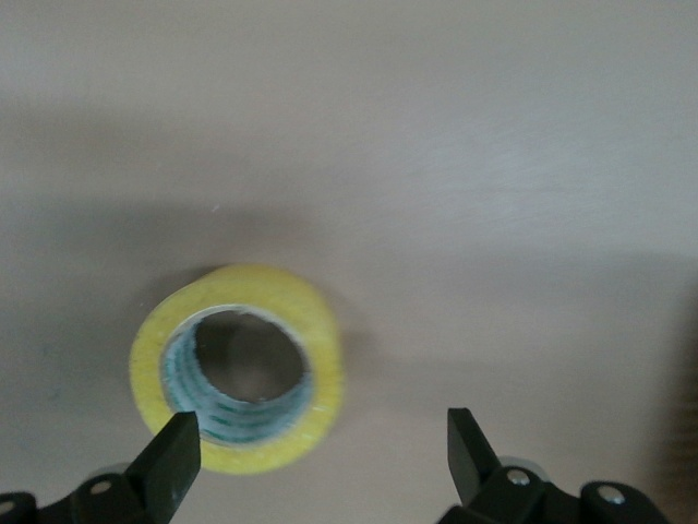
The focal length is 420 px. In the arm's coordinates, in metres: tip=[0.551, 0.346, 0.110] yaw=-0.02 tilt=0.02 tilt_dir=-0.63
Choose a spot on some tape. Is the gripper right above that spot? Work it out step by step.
Tape: pixel (248, 437)
Where the gripper would land: (327, 368)
Gap right in the image ≈ -0.045 m
Gap up in the image ≈ -0.044 m
Image right, in the arm's axes = (cos(yaw), sin(yaw)) = (cos(-0.02), sin(-0.02)) = (1.000, -0.020)
Image up, in the arm's axes = (-sin(yaw), cos(yaw)) = (0.020, 1.000)
Move = gap right × image right + gap up × image up = -0.045 × (1.000, -0.020) + (-0.044) × (0.020, 1.000) = (-0.046, -0.043) m
Goal = tip + move = (0.551, 0.346) + (-0.046, -0.043) = (0.505, 0.303) m
Distance to move = √((-0.046)² + (-0.043)²) = 0.063 m
Lined up (within 0.02 m)? 0.063 ≥ 0.02, so no
